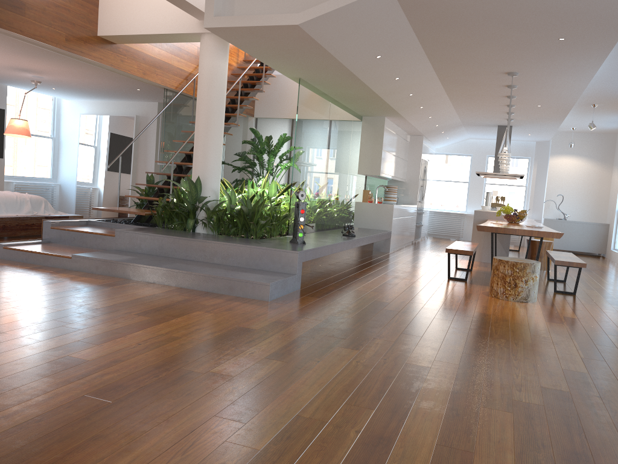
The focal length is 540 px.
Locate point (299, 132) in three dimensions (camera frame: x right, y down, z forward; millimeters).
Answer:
(-121, -1214, 6508)

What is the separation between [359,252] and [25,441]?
672 cm

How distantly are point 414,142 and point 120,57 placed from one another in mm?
6458

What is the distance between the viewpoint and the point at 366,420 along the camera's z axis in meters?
2.25

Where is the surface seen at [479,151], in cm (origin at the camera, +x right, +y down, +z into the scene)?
(424, -199, 1332)

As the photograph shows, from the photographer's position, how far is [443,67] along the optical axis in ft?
20.9

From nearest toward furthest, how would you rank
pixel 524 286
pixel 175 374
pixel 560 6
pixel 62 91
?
pixel 175 374 < pixel 560 6 < pixel 524 286 < pixel 62 91

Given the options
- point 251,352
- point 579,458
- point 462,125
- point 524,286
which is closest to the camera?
point 579,458

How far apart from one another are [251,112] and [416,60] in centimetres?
490

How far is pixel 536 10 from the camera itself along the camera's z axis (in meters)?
4.31

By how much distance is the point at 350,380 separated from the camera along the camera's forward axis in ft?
8.88

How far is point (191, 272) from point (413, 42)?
3158 mm

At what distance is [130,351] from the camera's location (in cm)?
290

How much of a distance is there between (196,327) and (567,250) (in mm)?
10584

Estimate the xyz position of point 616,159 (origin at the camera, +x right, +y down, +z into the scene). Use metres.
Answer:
(6.65, -1.56, 11.58)

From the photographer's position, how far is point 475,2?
4251 mm

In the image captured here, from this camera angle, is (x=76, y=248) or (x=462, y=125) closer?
(x=76, y=248)

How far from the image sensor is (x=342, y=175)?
8390 millimetres

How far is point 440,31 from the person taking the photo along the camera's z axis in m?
5.03

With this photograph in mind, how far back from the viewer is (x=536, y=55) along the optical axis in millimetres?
5599

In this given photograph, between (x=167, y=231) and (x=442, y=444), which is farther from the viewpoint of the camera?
(x=167, y=231)

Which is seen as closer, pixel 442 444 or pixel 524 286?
pixel 442 444

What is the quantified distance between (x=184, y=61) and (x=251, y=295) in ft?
16.3
